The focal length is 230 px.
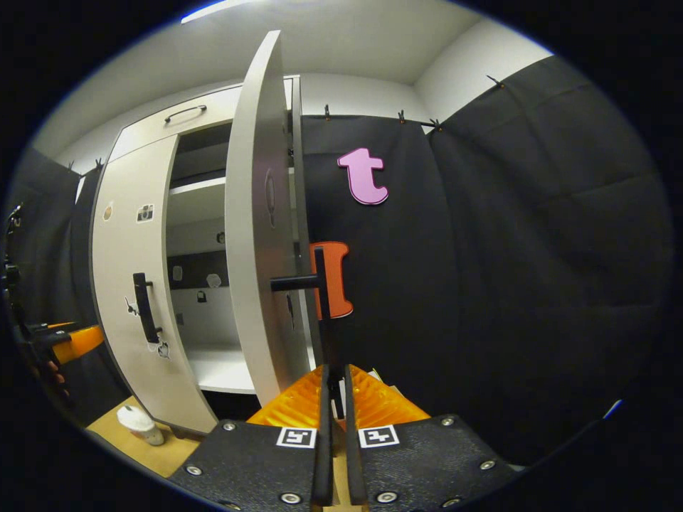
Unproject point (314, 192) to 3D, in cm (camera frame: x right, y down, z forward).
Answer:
(-5.2, -13.9, 42.1)

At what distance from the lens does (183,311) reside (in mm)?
286

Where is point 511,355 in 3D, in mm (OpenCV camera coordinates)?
(339, 217, 314)

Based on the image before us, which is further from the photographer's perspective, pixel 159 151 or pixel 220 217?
pixel 220 217

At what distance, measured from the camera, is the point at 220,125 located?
176 mm

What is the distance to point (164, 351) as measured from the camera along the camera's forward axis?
0.569ft

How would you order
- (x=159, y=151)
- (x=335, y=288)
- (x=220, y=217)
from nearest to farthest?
(x=159, y=151)
(x=220, y=217)
(x=335, y=288)

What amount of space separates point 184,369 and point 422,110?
0.914 meters

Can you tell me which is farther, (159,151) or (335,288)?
(335,288)

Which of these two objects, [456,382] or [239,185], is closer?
[239,185]

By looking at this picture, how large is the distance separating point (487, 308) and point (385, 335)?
8.70 inches

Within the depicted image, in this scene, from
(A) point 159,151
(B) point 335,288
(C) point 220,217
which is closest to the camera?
(A) point 159,151

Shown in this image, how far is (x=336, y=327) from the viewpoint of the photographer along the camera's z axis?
1.367 feet

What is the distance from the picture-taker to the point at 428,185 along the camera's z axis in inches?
17.82

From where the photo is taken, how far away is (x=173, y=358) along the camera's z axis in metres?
0.175

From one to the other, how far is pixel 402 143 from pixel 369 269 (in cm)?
33.9

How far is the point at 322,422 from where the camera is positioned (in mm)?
70

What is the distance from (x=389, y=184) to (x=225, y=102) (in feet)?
1.172

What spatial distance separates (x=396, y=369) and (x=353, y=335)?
0.138 meters

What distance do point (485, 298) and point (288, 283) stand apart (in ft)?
1.412

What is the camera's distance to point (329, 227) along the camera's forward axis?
1.395 feet

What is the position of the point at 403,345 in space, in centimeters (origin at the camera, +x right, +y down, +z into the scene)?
(12.9, 20.9, 42.7)

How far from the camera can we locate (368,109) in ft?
1.735
